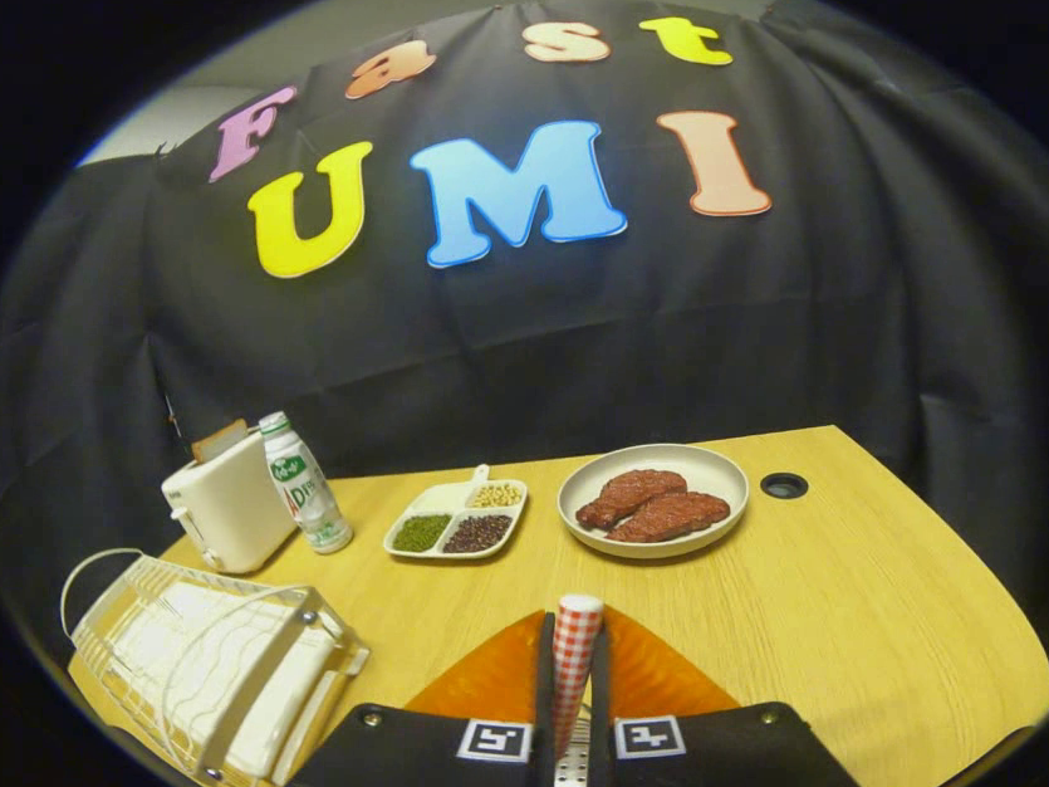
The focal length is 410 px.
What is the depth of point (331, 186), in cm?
51.4
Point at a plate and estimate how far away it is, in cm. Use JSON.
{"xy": [707, 469], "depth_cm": 46.7}
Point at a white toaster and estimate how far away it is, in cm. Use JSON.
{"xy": [233, 532], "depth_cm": 36.0}
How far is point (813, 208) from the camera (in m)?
0.543
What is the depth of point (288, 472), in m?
0.379
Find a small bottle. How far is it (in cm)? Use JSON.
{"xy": [294, 469], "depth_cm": 38.4}
